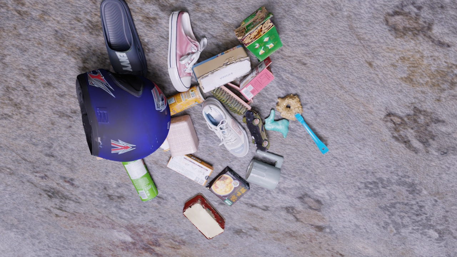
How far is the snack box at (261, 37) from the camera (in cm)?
95.9
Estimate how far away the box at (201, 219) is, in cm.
124.0
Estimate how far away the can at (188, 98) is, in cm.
106.5
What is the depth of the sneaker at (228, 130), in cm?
108.7
